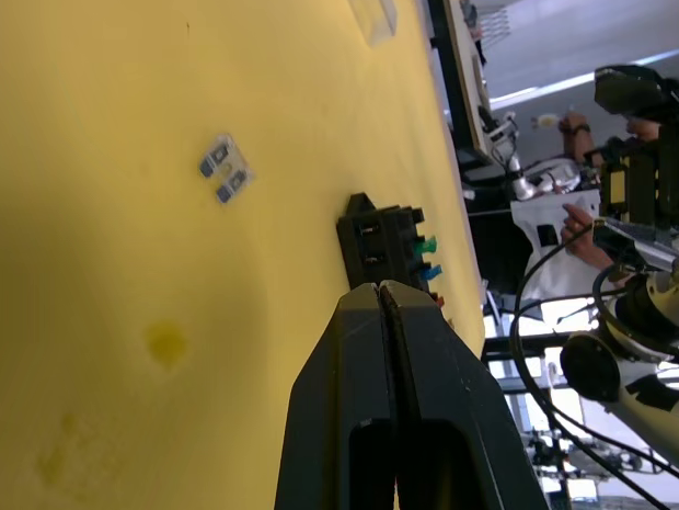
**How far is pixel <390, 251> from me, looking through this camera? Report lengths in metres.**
Close to 0.21 metres.

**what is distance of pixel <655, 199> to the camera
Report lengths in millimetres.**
Roughly 287 millimetres.

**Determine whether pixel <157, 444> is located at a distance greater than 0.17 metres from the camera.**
no

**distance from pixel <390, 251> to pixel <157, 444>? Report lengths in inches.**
About 5 inches.

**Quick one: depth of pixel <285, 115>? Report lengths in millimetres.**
Estimated at 184 millimetres.

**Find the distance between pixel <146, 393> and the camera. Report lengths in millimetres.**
99 millimetres, roughly.

